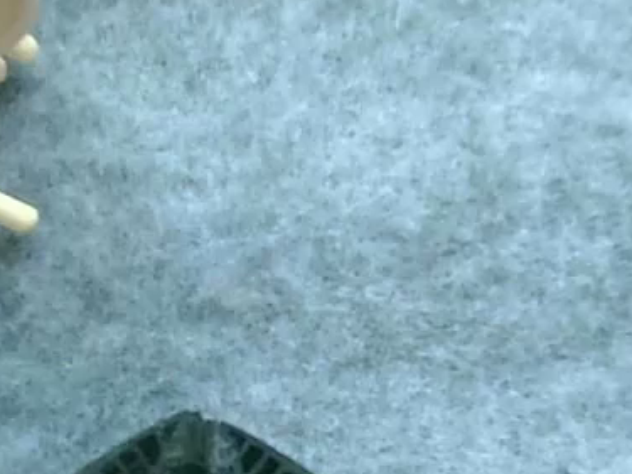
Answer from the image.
The actual distance between the spot at pixel <465, 73> and the spot at pixel <626, 223> is close to 4.1 cm.
The actual distance between the spot at pixel <120, 159> and the spot at pixel <63, 171> is close to 1.1 cm.
The actual distance between the spot at pixel <37, 194> and the spot at pixel <167, 156> is close to 2.6 cm.
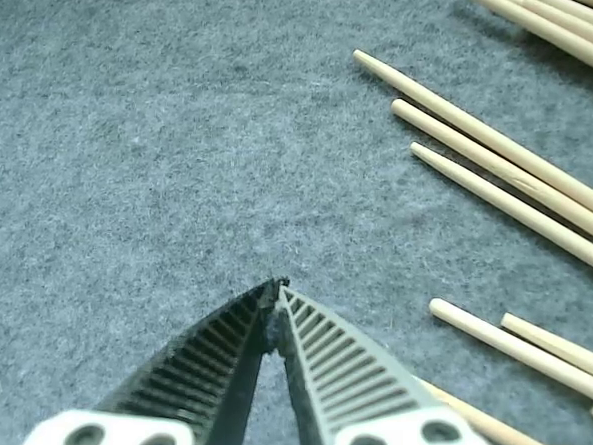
The actual distance between the spot at pixel <335, 402> and the spot at pixel <290, 85> is close to 14.4 cm.
The actual distance between the spot at pixel <489, 371> and the spot at pixel <120, 17> is close to 24.2 cm.
The actual distance between the spot at pixel <588, 402> and the spot at pixel <149, 384> is close to 11.8 cm.
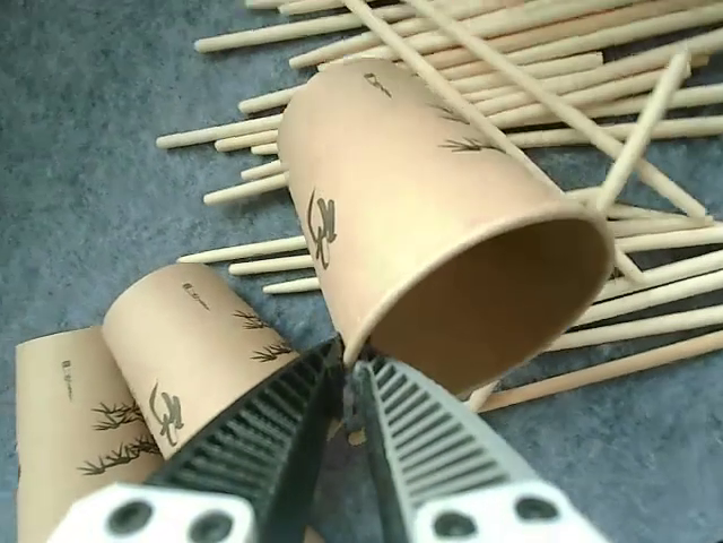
The actual distance between the spot at pixel <632, 16> and the spot at pixel <20, 246> is close to 31.4 cm.
The actual distance between the spot at pixel <384, 267> and the spot at pixel <338, 273> is close to 2.0 cm.
The actual distance between the spot at pixel <121, 414> and the spot at pixel <488, 80> is close to 19.9 cm.
